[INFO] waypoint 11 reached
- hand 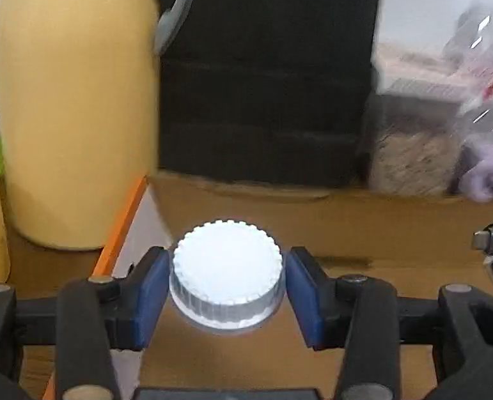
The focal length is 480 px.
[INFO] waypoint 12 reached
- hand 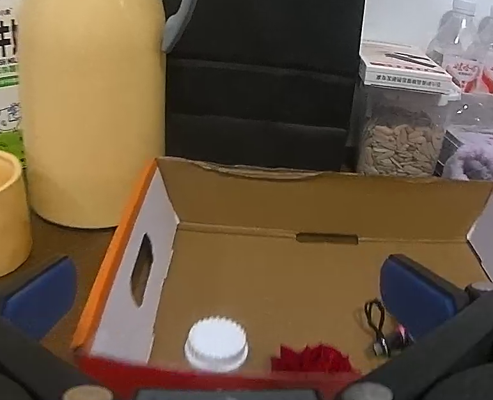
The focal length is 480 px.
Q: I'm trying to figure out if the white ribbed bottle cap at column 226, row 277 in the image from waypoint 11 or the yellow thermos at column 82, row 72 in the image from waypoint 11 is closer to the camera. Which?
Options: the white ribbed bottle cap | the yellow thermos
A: the white ribbed bottle cap
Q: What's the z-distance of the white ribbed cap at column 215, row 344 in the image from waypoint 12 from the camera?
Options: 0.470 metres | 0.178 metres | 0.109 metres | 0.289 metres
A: 0.289 metres
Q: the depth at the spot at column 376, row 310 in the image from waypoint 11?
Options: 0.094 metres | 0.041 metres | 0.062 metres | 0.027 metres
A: 0.094 metres
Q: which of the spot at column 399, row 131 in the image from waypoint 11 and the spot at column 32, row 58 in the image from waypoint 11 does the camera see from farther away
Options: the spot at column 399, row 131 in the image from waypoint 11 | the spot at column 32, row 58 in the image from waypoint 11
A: the spot at column 399, row 131 in the image from waypoint 11
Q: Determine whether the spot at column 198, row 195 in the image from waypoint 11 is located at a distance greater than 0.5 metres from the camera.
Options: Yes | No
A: No
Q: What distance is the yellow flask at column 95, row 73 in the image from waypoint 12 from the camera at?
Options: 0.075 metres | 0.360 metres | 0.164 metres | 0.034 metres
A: 0.360 metres
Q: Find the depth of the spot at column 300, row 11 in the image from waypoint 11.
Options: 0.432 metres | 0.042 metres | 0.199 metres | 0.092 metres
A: 0.432 metres
